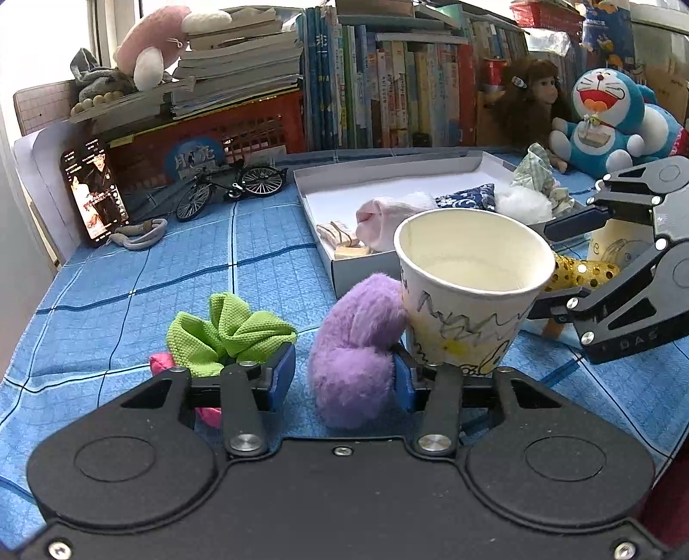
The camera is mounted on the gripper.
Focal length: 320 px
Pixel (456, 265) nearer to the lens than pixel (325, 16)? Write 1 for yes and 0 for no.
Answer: 1
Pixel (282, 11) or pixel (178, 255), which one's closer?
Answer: pixel (178, 255)
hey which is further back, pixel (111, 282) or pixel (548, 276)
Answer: pixel (111, 282)
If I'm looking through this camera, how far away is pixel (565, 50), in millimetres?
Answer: 470 mm
